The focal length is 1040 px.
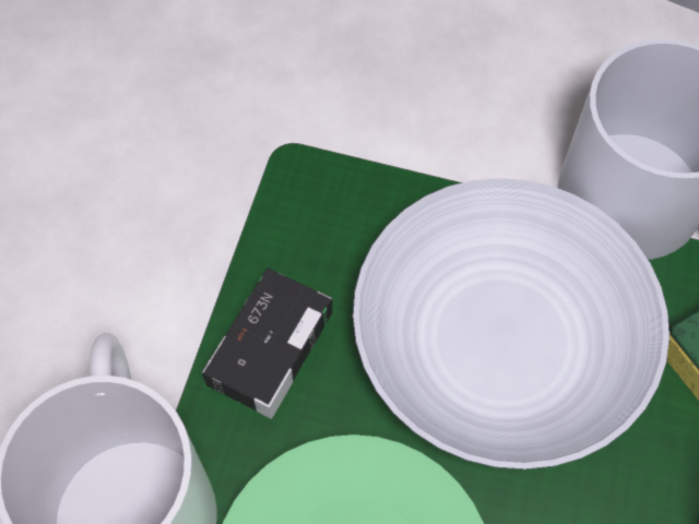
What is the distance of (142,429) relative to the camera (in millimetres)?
536

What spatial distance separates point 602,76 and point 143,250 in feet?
0.920

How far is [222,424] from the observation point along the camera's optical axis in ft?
1.864

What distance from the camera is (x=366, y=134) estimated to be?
65.3 centimetres

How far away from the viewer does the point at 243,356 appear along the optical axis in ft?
1.846

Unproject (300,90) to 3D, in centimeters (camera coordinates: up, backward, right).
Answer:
(11.0, -66.8, -3.1)

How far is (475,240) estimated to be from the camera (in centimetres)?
60.4

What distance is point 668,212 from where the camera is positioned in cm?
56.1

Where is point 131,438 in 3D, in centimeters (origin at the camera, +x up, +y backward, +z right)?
(-9.3, -55.1, -11.5)

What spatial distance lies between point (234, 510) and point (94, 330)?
138 mm

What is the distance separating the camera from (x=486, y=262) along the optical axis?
606 mm

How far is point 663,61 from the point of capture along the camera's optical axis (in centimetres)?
58.0

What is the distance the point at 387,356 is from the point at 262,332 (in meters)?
0.069

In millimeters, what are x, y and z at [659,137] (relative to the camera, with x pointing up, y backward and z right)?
(77, -640, 191)

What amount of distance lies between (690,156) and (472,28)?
0.166 m

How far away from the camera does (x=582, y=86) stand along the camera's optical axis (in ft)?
2.197

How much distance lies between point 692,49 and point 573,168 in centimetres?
9.0

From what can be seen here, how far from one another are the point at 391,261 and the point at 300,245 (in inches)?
2.50
